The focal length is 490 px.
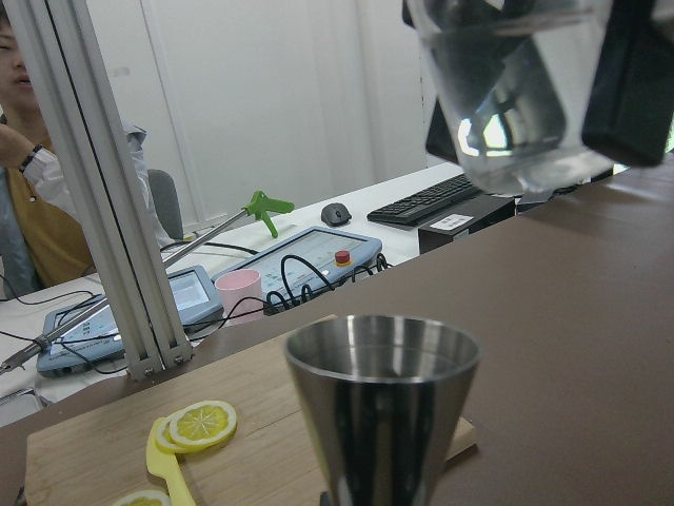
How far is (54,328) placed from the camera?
0.85 m

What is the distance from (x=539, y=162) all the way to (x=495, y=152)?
14mm

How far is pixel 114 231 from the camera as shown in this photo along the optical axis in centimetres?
48.0

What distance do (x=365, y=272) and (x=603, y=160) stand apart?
0.76m

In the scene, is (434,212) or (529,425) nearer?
(529,425)

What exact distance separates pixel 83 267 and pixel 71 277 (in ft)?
0.13

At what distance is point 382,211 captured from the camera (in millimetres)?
1203

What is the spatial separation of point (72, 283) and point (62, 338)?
0.37 metres

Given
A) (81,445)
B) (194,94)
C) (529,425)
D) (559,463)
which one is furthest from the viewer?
(194,94)

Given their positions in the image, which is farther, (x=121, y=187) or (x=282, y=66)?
(x=282, y=66)

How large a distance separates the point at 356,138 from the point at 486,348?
220.5 centimetres

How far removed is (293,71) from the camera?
2607 mm

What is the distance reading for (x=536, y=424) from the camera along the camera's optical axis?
0.41 meters

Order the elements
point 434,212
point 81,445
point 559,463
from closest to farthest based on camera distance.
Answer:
point 559,463
point 81,445
point 434,212

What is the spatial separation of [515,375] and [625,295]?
0.666 ft

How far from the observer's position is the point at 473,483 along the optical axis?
36.1 cm

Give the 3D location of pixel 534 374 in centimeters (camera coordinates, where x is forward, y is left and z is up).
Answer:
(46.1, -18.5, -11.2)

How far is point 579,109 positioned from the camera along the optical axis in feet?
0.43

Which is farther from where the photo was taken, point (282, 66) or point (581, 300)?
point (282, 66)

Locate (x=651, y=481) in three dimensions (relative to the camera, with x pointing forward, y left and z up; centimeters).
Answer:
(34.1, -22.0, -15.8)

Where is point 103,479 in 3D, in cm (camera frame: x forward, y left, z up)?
(39.0, 18.7, -17.9)

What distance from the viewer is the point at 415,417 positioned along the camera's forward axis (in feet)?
0.38

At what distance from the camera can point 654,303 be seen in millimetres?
542
